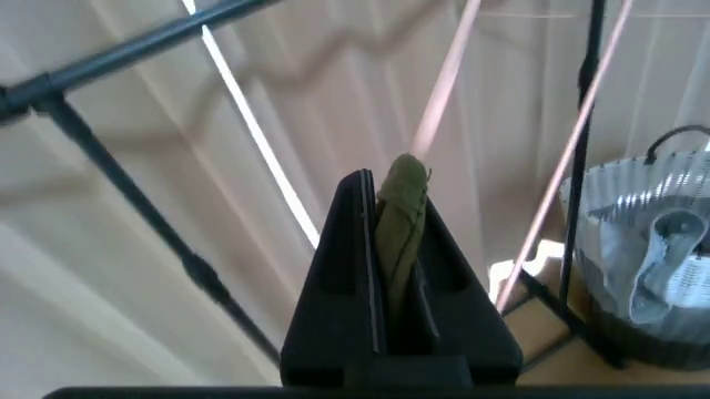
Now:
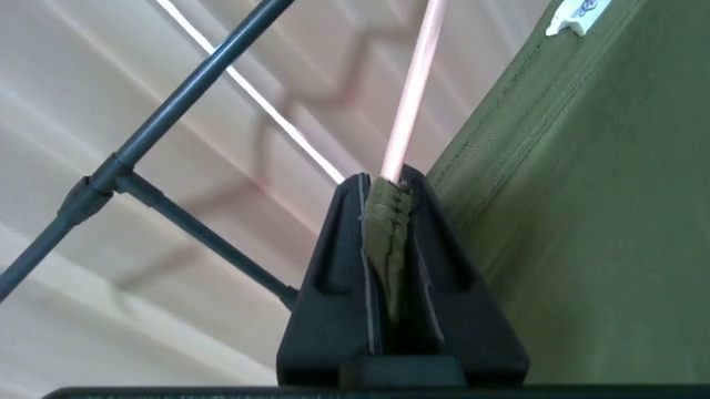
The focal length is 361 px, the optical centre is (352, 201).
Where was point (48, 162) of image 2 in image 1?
out of view
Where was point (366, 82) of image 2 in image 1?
[327, 80]
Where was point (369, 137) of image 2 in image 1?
[312, 131]
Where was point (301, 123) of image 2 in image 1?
[252, 96]
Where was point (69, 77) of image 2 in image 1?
out of view
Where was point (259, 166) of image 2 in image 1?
[194, 123]
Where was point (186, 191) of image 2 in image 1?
[107, 122]
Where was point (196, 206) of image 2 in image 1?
[115, 144]
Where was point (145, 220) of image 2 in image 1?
[44, 135]
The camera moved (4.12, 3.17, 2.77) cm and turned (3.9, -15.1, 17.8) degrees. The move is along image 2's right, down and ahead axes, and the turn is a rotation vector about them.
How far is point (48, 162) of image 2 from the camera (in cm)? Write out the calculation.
Same point in image 1: out of view, so can't triangulate
Depth by eye ≈ 52.7 cm
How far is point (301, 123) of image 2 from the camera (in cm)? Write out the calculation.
Same point in image 1: (252, 96)
Lens distortion: small
With the camera's turn undone = (252, 96) rotated by (-3.9, 15.1, -17.8) degrees = (327, 145)
Shift in x = 327 - 301 = 26 px
Pixels from centre = 327 - 352 = -25 px
Depth = (focal length · move right - pixels from centre · move ahead) / shift = (361 · 4.12 - (-25) · 2.77) / 26 = (1487.32 - (-69.25)) / 26 = 1556.57 / 26 = 59.9 cm
